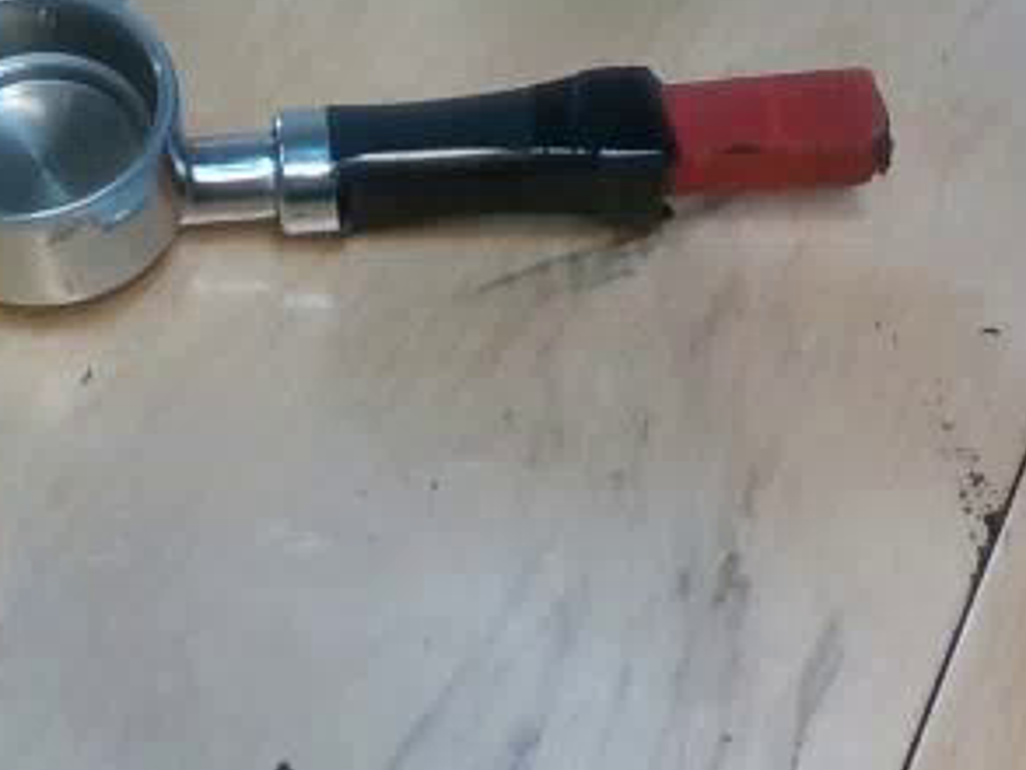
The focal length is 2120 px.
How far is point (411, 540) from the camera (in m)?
0.409
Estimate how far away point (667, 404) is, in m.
0.431
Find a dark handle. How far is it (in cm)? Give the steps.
Location: (583, 145)
Opposite edges: (334, 154), (674, 141)
Apparent size = √((674 - 334)² + (154 - 141)²) = 340 px
Real size ≈ 6.9 cm
Distance = focal length · real size / apparent size = 2120 · 6.9 / 340 = 43.0 cm
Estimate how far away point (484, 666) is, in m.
0.396
